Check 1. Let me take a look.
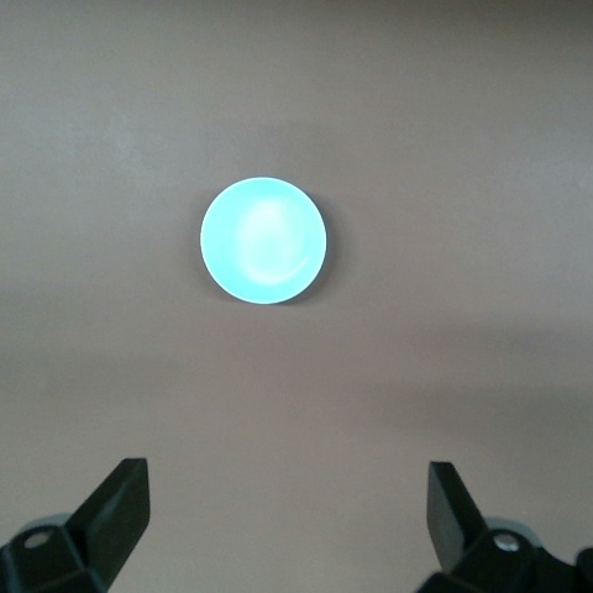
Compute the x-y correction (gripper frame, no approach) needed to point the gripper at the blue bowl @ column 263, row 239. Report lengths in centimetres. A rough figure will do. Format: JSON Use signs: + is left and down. {"left_cm": 5, "down_cm": -8}
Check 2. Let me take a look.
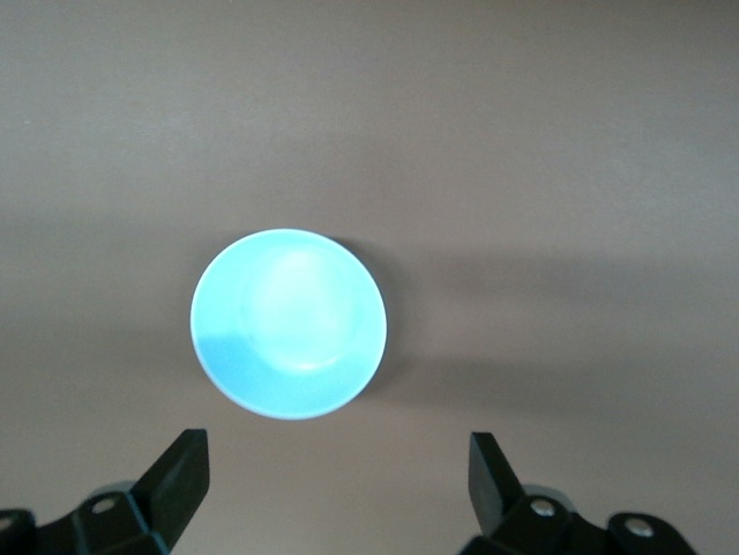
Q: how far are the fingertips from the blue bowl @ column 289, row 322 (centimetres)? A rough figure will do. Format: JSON {"answer_cm": 16}
